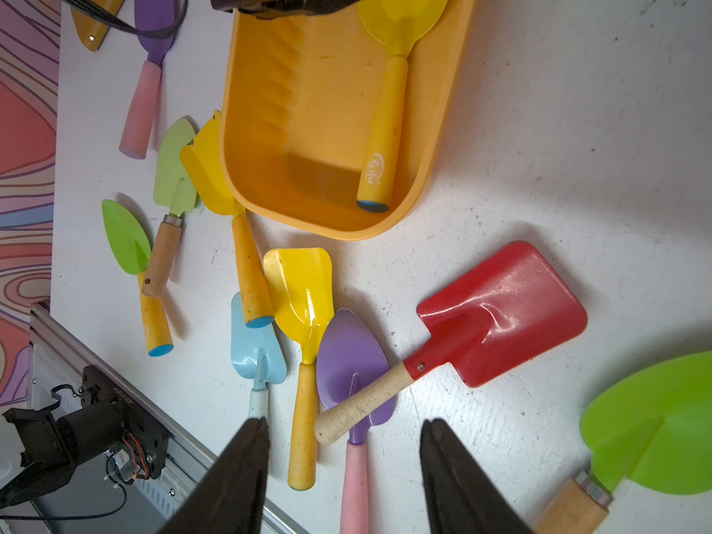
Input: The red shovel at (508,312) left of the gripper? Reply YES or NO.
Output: NO
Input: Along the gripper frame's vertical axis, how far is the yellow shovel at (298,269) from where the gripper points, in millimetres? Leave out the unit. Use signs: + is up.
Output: -35
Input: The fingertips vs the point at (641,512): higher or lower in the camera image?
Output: higher
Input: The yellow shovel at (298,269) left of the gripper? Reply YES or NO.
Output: YES
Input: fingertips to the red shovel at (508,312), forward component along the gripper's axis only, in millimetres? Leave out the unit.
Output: 108
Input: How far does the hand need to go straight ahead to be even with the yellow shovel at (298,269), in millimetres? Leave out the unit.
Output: 177
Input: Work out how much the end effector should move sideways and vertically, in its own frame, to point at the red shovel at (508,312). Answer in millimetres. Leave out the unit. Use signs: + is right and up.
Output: [106, -29]
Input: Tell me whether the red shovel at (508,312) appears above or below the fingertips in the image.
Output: above
